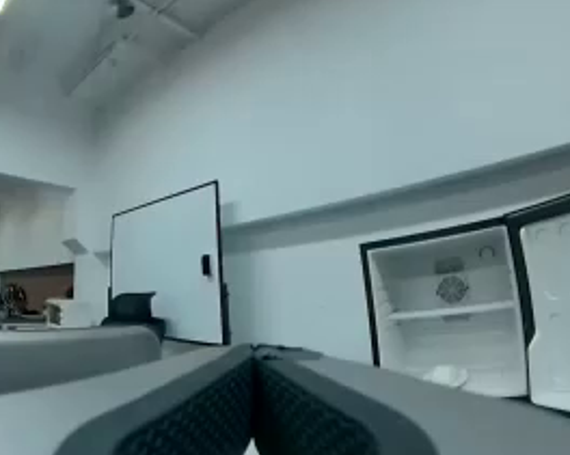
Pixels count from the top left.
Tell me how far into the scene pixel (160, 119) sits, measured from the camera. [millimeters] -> 2388
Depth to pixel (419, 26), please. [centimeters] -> 131.7
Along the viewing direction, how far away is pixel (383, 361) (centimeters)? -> 88.5
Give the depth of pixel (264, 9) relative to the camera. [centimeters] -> 187.7
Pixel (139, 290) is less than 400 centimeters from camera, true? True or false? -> True.
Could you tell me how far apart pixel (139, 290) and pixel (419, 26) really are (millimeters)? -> 2242
